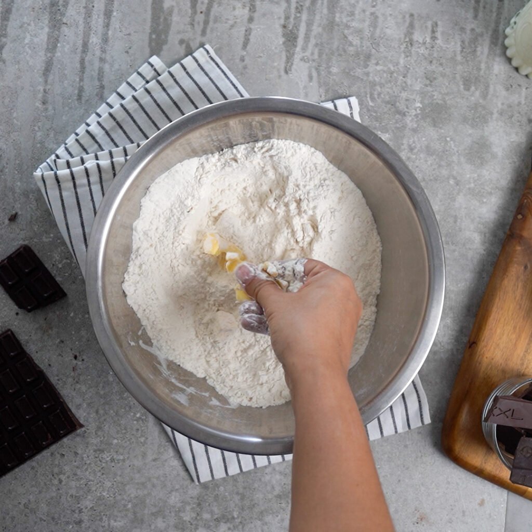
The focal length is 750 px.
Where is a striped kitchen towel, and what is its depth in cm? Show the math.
Pixel: (110, 154)
Opposite edges: (110, 96), (289, 457)
Apparent span = √((289 − 110)² + (457 − 96)²) = 403 px
True span ≈ 40.8 cm
Distance from the camera = focal length × true span ÷ apparent span = 750 × 40.8 ÷ 403 = 75.9 cm
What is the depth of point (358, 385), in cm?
68.4
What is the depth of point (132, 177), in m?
0.647
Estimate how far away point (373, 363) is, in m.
0.682
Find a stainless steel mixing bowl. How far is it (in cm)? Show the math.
Pixel: (395, 296)
Opposite edges: (100, 339), (429, 206)
Apparent span = √((429 − 100)² + (339 − 206)²) = 355 px
True span ≈ 31.3 cm
Distance from the camera = focal length × true span ÷ apparent span = 750 × 31.3 ÷ 355 = 66.1 cm
